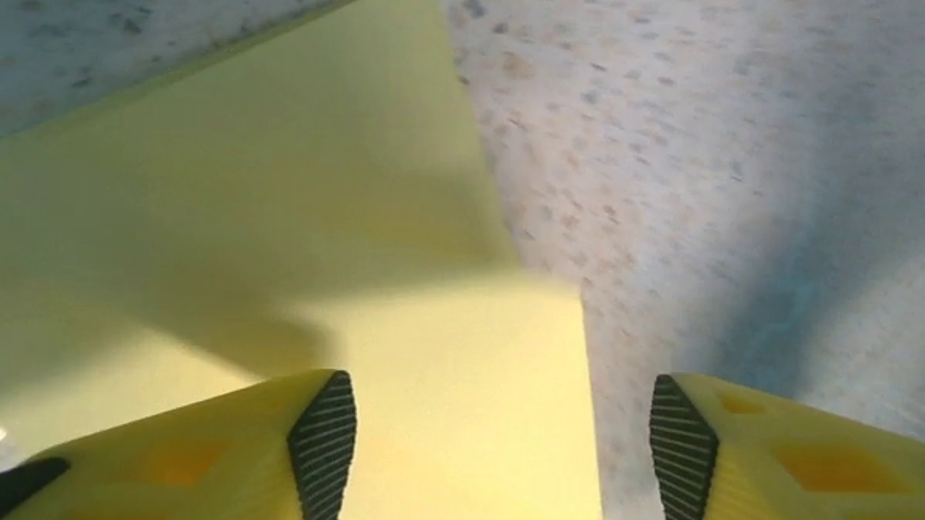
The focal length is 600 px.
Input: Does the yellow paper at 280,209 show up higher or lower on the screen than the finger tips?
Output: higher
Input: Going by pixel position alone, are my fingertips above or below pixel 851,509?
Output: above
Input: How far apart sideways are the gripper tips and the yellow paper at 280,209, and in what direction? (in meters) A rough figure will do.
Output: 0.04 meters to the left
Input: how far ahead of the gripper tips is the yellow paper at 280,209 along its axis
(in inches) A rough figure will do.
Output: 1 inch
